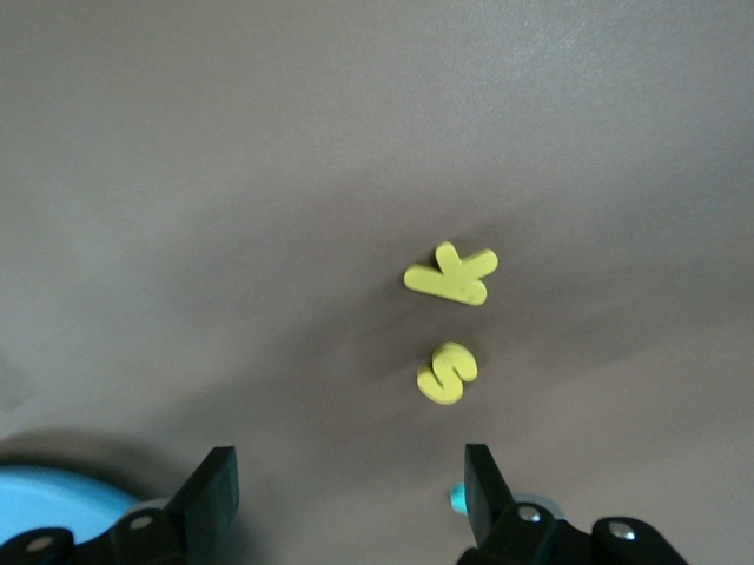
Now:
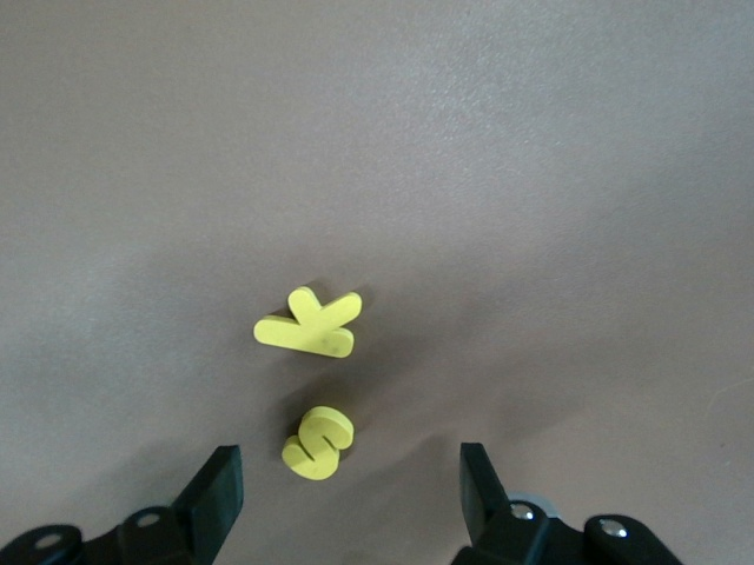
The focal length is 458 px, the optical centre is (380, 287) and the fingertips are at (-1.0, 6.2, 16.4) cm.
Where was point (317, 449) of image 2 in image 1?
[447, 379]
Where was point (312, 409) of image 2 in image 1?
[445, 344]
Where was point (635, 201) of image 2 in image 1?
out of view
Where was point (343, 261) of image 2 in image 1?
[483, 221]
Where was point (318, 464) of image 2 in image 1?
[446, 392]
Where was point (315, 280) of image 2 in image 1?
[457, 236]
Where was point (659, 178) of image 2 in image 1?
out of view
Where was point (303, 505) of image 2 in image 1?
[431, 425]
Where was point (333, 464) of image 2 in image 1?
[459, 393]
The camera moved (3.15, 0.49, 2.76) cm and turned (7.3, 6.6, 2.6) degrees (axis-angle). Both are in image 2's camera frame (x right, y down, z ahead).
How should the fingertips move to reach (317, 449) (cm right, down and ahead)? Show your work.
In image 1: (447, 379)
Lens distortion: small
With the camera's turn undone = (447, 379) rotated by (-7.3, -6.6, -2.6) degrees = (401, 438)
Parallax in x = 401 − 317 = 84 px
Pixels from centre = 401 − 380 = 21 px
Depth = (focal length × move right − pixels from centre × move ahead) ÷ parallax = (458 × 3.15 − 21 × 2.76) ÷ 84 = (1442.7 − 57.96) ÷ 84 = 1384.74 ÷ 84 = 16.5 cm
Right of the camera = (x − centre x) × depth ÷ focal length = (317 − 380) × 16.5 ÷ 458 = -2.3 cm
Down from the camera = (y − centre y) × depth ÷ focal length = (449 − 287) × 16.5 ÷ 458 = 5.8 cm
From the fingertips = (right, down, depth) − fingertips = (-2.3, 5.8, 16.5) − (-1.0, 6.2, 16.4) = (-1.3, -0.4, 0.1) cm
If I closed now, would that point be between the fingertips? yes
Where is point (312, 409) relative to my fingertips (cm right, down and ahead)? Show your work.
In image 1: (445, 344)
Lens distortion: small
With the camera's turn undone = (445, 344) rotated by (-7.3, -6.6, -2.6) degrees = (397, 402)
Parallax in x = 397 − 312 = 85 px
Pixels from centre = 397 − 380 = 17 px
Depth = (focal length × move right − pixels from centre × move ahead) ÷ parallax = (458 × 3.15 − 17 × 2.76) ÷ 85 = (1442.7 − 46.92) ÷ 85 = 1395.78 ÷ 85 = 16.4 cm
Right of the camera = (x − centre x) × depth ÷ focal length = (312 − 380) × 16.4 ÷ 458 = -2.4 cm
Down from the camera = (y − centre y) × depth ÷ focal length = (409 − 287) × 16.4 ÷ 458 = 4.4 cm
From the fingertips = (right, down, depth) − fingertips = (-2.4, 4.4, 16.4) − (-1.0, 6.2, 16.4) = (-1.4, -1.8, 0.0) cm
If I closed now, would that point be between the fingertips? no
